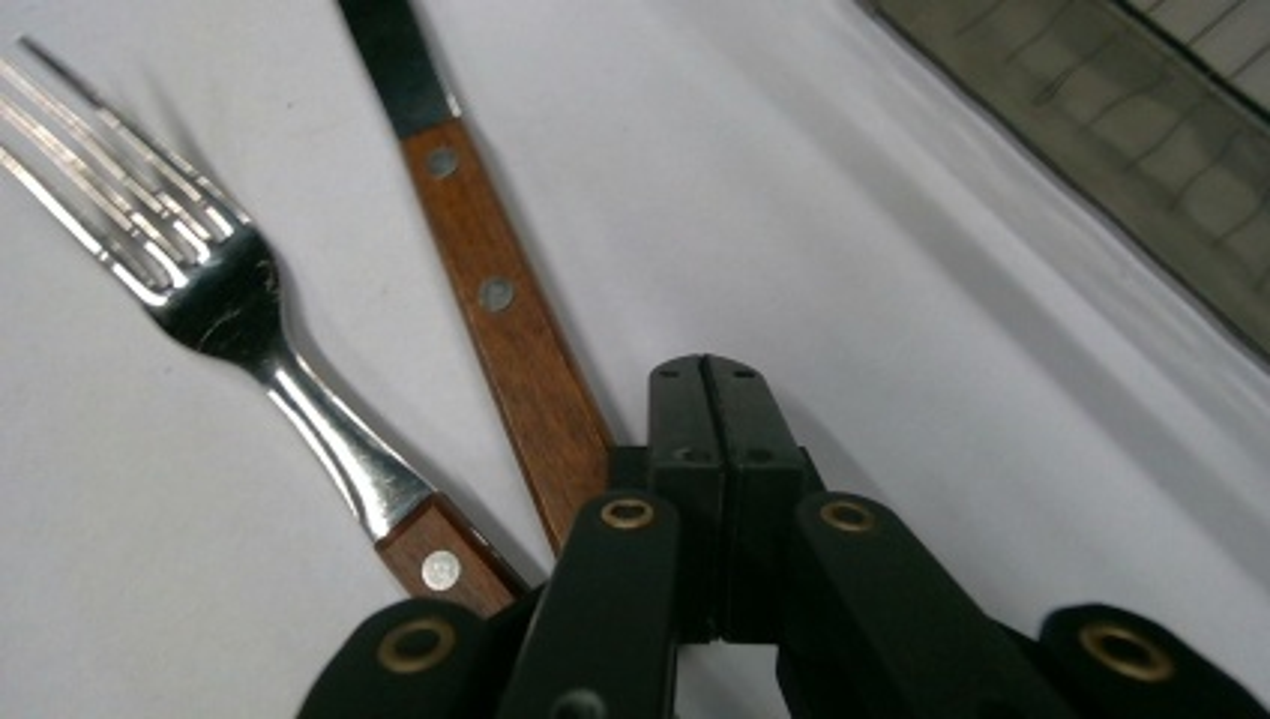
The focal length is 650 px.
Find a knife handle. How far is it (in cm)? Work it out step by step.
Pixel: (552, 420)
Endpoints: (473, 346), (551, 316)
Size in the image = sqrt((551 - 473)^2 + (346 - 316)^2) = 84 px
Physical size ≈ 1.4 cm
Distance = focal length * physical size / size in the image = 650 * 1.4 / 84 = 10.8 cm
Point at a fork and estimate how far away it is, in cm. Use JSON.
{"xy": [175, 238], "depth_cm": 12.2}
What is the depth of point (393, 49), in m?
0.131
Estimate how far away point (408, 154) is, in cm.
12.3
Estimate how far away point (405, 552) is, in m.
0.106
